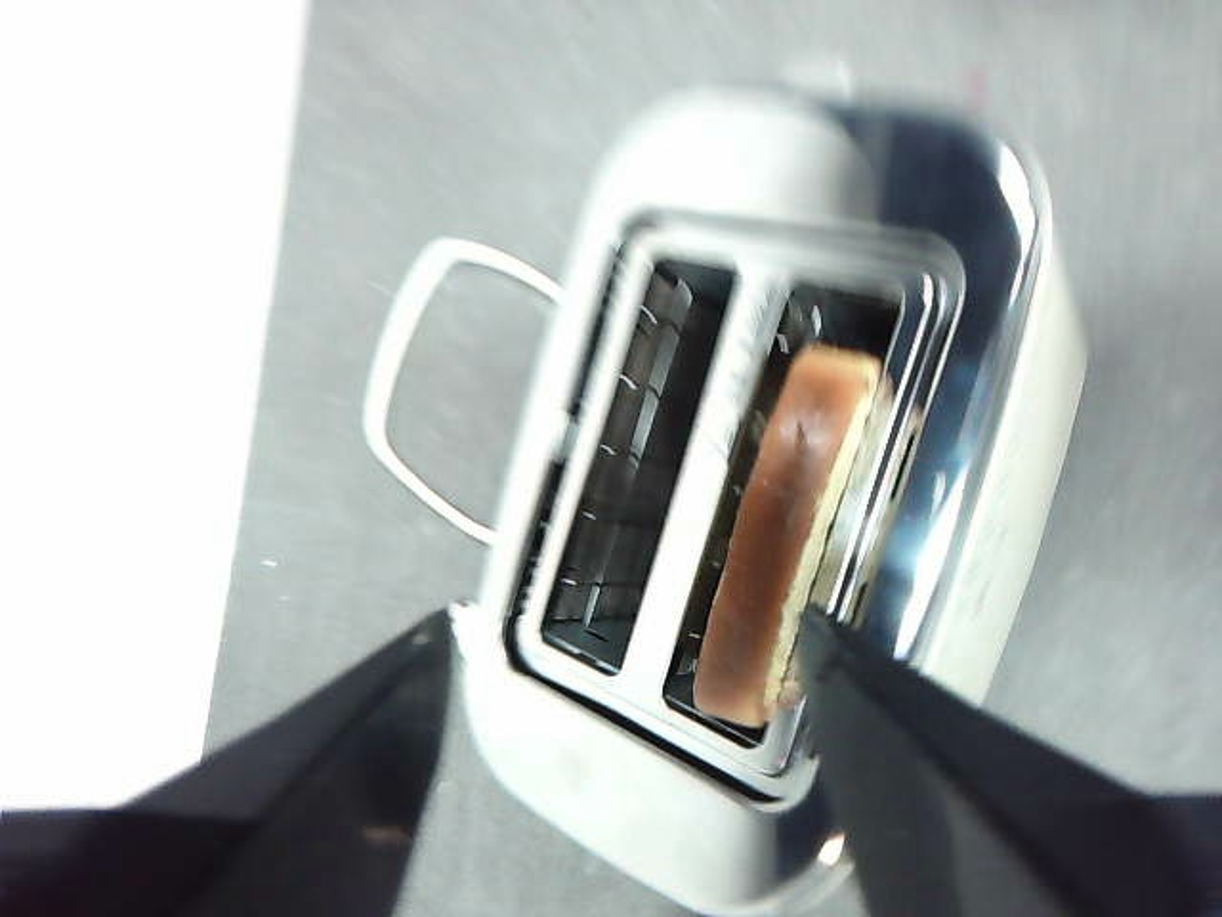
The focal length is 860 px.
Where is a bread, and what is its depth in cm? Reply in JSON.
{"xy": [793, 537], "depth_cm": 23.3}
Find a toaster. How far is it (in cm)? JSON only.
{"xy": [993, 480], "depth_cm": 25.8}
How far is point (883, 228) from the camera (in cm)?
25.9
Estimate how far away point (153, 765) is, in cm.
64.4
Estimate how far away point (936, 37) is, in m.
0.440
